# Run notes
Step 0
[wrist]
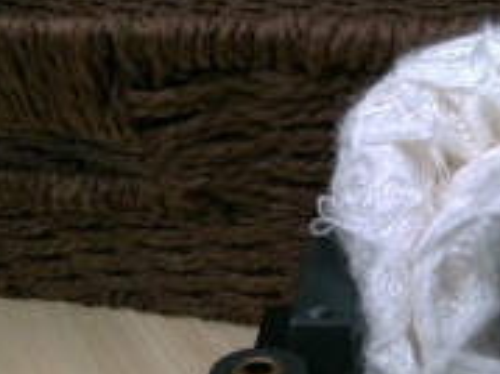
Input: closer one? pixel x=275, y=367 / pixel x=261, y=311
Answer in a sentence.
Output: The closer one is pixel x=275, y=367.
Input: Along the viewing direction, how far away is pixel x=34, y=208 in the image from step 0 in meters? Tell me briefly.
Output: Depth: 0.193 metres.
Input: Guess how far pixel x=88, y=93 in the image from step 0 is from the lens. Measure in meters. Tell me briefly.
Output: 0.139 metres or so.
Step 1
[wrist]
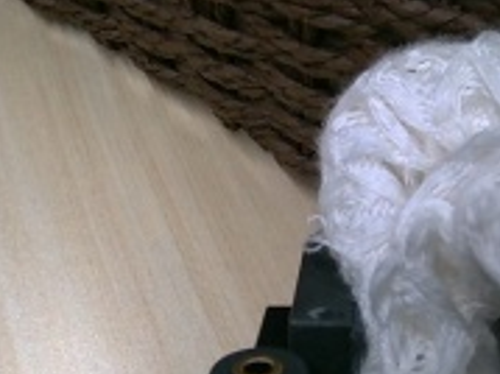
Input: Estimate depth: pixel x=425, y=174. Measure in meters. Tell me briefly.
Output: 0.080 metres from the camera.
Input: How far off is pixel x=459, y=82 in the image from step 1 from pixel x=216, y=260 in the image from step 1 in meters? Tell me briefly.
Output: Straight line: 0.087 metres.
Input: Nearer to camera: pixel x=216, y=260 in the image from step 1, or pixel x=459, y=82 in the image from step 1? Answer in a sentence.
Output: Pixel x=459, y=82 in the image from step 1 is nearer.
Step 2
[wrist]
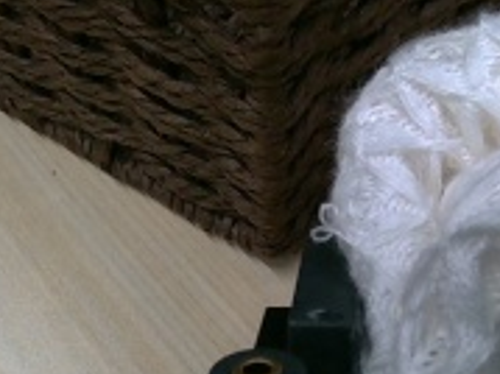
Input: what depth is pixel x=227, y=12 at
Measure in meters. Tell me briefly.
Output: About 0.113 metres from the camera.
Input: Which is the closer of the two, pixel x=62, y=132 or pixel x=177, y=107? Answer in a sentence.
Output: Pixel x=177, y=107 is closer to the camera.
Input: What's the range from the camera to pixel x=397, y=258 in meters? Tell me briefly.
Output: About 0.076 metres from the camera.
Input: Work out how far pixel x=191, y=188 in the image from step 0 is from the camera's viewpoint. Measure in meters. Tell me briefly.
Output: 0.158 metres, roughly.
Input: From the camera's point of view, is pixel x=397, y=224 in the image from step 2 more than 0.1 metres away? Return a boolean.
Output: False
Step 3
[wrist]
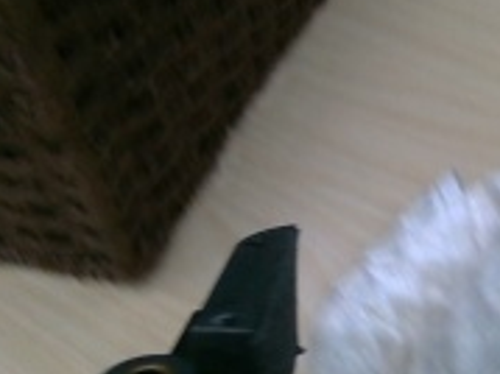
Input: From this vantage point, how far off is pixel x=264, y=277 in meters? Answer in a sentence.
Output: The camera is 0.083 metres from pixel x=264, y=277.
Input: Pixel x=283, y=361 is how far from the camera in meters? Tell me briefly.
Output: About 0.083 metres.
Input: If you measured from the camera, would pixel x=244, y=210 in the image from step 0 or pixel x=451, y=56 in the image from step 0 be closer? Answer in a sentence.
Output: Pixel x=451, y=56 in the image from step 0 is the nearer one.
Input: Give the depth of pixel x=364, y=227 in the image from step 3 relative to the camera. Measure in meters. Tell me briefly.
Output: Estimated at 0.224 metres.
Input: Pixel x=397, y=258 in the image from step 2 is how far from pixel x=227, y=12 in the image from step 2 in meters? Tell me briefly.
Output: roughly 0.059 metres
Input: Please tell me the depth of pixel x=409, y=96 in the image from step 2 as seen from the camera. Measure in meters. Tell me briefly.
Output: Roughly 0.081 metres.
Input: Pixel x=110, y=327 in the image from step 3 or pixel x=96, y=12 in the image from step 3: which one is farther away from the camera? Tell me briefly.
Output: Pixel x=110, y=327 in the image from step 3, by depth.
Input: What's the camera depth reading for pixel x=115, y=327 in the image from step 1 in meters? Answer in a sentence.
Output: It's 0.144 metres away.
